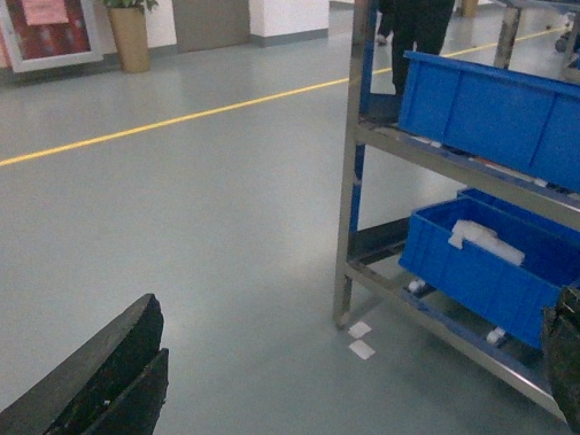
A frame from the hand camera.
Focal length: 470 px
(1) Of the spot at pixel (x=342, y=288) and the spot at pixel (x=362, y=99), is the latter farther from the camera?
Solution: no
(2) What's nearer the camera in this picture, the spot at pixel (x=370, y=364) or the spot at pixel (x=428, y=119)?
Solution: the spot at pixel (x=428, y=119)
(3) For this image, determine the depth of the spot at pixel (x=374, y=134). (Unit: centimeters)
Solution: 105.7cm
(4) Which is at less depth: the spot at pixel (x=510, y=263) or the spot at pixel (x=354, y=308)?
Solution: the spot at pixel (x=510, y=263)
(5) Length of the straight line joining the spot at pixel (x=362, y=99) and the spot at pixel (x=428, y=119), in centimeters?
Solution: 16.3cm
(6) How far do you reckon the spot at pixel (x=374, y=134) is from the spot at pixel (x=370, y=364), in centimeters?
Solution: 69.7cm
